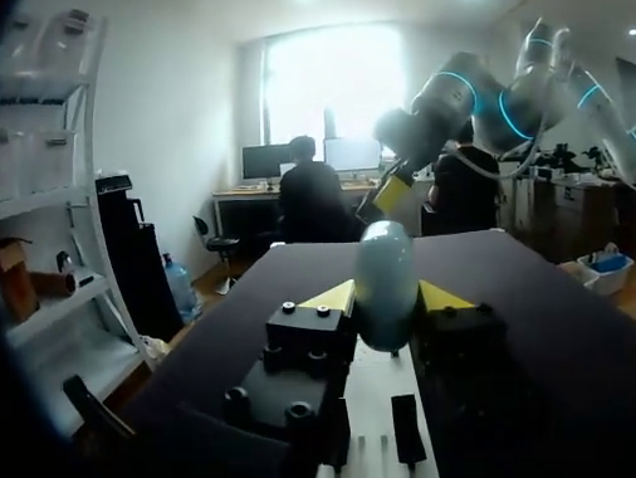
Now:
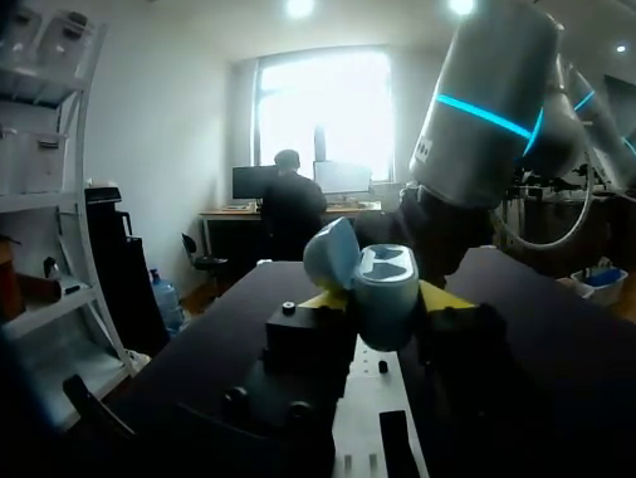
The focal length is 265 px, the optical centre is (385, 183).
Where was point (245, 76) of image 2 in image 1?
[253, 55]
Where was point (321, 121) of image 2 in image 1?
[330, 97]
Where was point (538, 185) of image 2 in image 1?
[548, 166]
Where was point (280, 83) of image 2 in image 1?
[289, 61]
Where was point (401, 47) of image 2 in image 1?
[411, 23]
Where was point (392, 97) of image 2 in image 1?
[402, 74]
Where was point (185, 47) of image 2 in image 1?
[190, 31]
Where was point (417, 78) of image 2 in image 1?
[427, 54]
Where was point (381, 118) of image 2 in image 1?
[391, 95]
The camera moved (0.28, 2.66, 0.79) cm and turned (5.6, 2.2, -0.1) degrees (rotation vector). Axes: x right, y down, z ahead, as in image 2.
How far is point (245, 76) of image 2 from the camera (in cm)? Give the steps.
Same point in image 1: (253, 55)
Lens distortion: too large to triangulate
Estimated depth: about 271.8 cm
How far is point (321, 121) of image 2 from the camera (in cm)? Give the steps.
Same point in image 1: (330, 97)
Lens distortion: small
With the camera's turn undone = (330, 97) rotated by (-5.6, -2.2, 0.1) degrees = (321, 124)
Shift in y = 124 - 121 = 3 px, too small to triangulate
Estimated depth: about 283.1 cm
